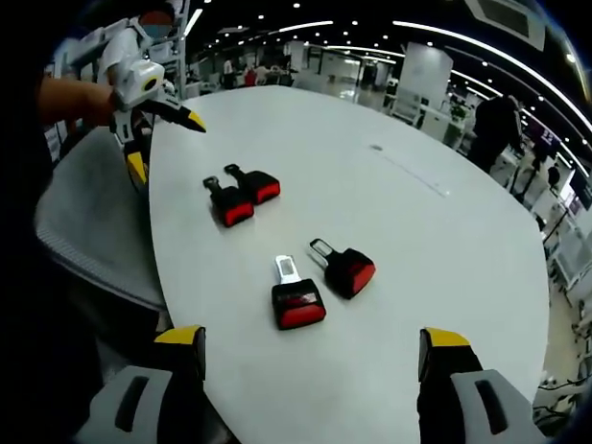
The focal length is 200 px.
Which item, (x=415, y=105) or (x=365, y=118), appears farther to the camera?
(x=415, y=105)

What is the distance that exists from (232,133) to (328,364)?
0.639 metres

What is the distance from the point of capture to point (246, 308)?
0.209 m

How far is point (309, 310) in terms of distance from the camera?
0.631 ft

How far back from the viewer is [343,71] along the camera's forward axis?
145.22 inches

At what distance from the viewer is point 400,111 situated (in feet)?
9.342

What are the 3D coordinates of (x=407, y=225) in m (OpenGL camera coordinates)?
(0.196, -0.005, -0.322)

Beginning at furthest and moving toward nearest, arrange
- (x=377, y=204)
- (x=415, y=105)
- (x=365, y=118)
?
1. (x=415, y=105)
2. (x=365, y=118)
3. (x=377, y=204)

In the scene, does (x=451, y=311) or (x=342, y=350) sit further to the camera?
(x=451, y=311)

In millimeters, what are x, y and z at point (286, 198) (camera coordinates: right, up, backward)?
(-17, 40, -351)

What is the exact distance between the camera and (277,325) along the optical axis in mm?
197

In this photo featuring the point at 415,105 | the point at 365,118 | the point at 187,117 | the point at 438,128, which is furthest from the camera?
the point at 415,105

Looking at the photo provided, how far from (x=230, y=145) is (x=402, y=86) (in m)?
3.927

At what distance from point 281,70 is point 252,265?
523.0 centimetres

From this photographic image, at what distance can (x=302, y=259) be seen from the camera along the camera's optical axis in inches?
10.32

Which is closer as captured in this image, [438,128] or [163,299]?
[163,299]

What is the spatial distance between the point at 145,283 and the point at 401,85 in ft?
14.161

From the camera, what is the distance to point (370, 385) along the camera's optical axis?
148mm

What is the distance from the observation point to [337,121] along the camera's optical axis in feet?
2.436

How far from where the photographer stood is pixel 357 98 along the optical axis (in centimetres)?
377.3

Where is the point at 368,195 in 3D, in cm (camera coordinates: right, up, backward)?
(14.2, 5.3, -37.7)

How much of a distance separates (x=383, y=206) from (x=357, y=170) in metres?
0.132

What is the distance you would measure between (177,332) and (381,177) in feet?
1.525
